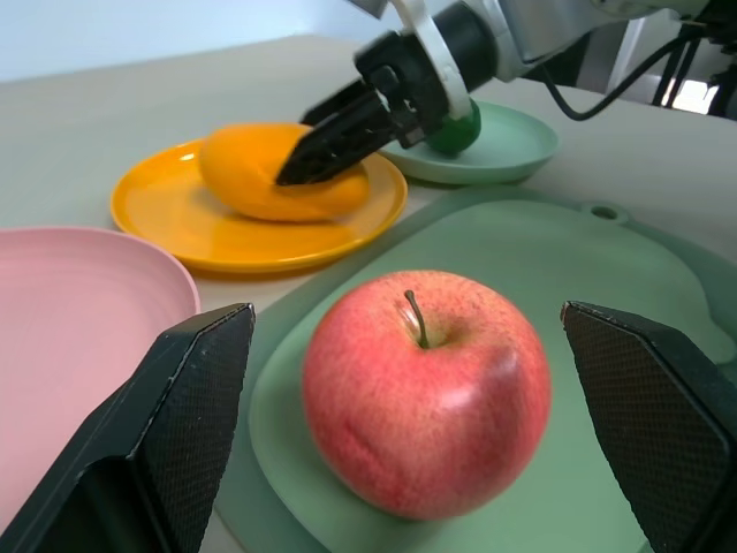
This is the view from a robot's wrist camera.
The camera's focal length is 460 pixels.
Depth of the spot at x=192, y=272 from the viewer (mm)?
251 mm
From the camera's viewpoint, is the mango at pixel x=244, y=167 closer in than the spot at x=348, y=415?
No
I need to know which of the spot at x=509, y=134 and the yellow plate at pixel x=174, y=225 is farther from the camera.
The spot at x=509, y=134
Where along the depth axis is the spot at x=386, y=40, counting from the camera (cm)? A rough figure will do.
25 cm
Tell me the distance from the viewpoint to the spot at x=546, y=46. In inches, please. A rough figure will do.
10 in
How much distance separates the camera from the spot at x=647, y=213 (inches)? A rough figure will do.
13 in
